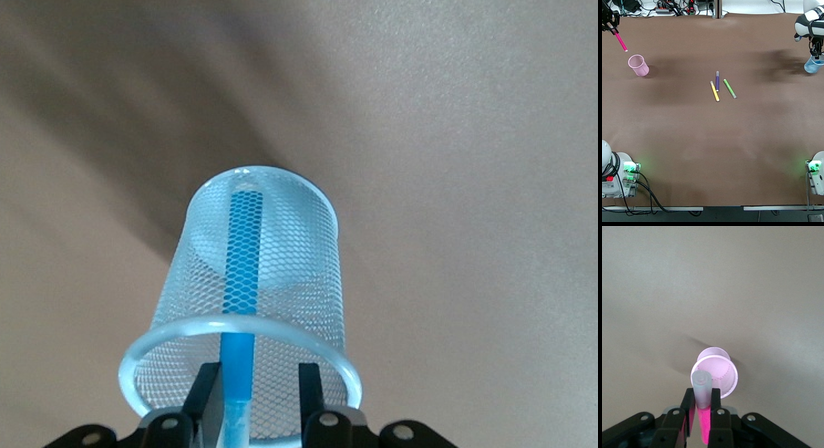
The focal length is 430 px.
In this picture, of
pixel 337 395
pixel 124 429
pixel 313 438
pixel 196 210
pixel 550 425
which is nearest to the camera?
pixel 313 438

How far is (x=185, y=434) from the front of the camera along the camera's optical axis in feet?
0.359

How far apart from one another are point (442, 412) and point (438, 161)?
0.225m

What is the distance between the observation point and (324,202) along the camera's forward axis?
0.203 meters

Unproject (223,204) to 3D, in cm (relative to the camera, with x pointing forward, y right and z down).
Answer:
(17.5, -3.1, -0.8)

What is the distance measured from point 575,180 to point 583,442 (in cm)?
27.4

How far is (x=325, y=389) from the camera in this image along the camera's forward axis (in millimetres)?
164

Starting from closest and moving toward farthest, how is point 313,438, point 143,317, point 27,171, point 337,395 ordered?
point 313,438 → point 337,395 → point 27,171 → point 143,317

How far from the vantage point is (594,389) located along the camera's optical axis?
30.6cm

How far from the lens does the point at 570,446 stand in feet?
1.178

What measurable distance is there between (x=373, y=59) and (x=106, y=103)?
0.373ft

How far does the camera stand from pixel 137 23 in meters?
0.163

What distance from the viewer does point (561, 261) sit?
232 mm

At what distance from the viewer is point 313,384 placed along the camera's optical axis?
0.139 m

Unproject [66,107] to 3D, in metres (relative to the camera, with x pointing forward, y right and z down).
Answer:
(0.184, -0.101, -0.051)

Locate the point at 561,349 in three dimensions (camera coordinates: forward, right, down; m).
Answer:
(0.279, 0.170, 0.082)

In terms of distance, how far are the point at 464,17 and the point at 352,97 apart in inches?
1.94

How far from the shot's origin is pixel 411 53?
6.62 inches

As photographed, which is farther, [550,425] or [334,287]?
[550,425]

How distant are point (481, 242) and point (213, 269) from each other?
14.9 cm

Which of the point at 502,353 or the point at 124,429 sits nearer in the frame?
the point at 502,353

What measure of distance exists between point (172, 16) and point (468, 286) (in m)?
0.203

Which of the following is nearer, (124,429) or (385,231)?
(385,231)
